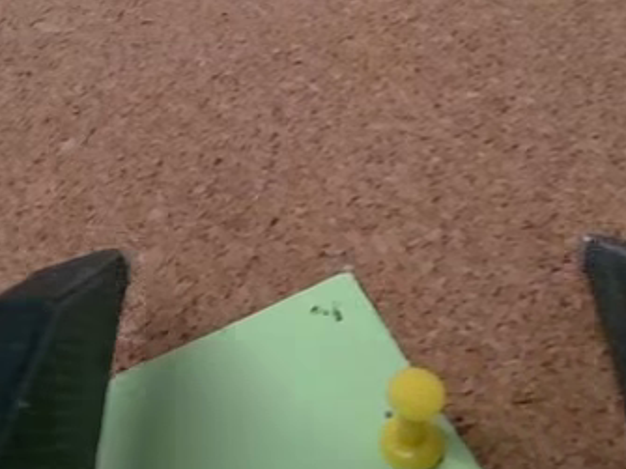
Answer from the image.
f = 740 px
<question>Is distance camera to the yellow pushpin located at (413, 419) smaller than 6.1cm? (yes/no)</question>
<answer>No</answer>
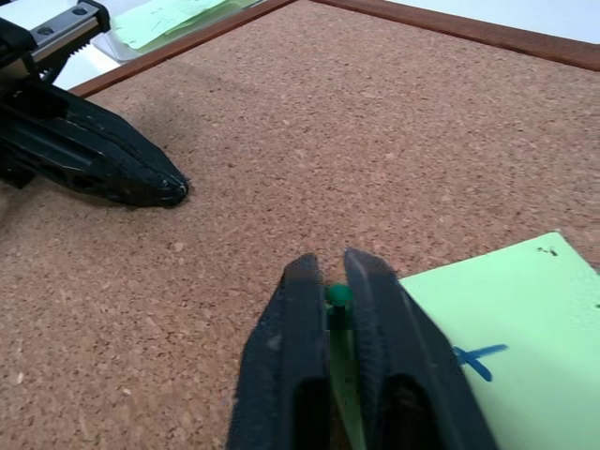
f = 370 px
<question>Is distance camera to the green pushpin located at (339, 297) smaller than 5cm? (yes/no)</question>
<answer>No</answer>
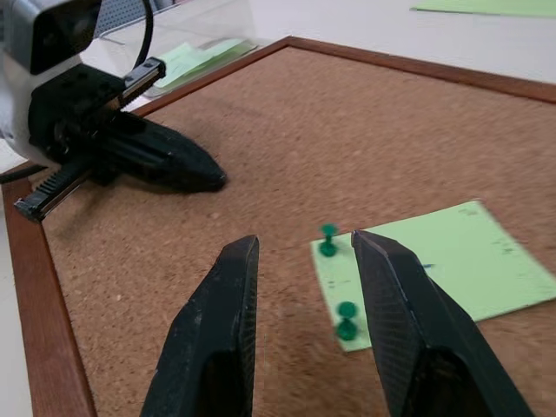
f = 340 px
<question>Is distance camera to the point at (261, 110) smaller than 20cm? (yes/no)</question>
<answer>No</answer>
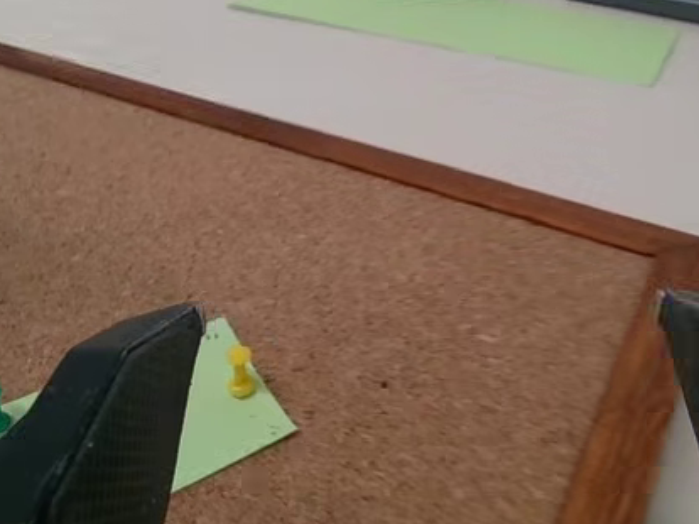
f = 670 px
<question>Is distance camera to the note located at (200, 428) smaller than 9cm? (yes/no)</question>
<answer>No</answer>
